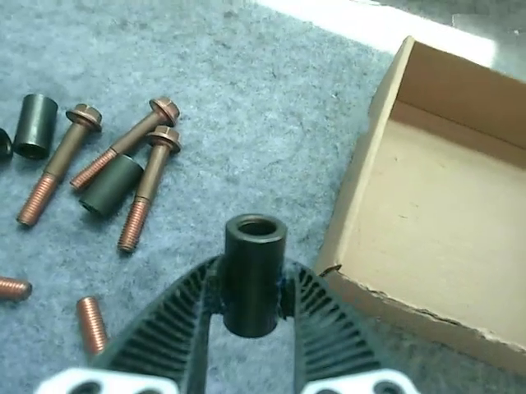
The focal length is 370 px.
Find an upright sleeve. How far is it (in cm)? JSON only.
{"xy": [255, 246], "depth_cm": 10.5}
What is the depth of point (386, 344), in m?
0.194
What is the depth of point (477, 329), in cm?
15.3
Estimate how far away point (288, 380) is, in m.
0.181
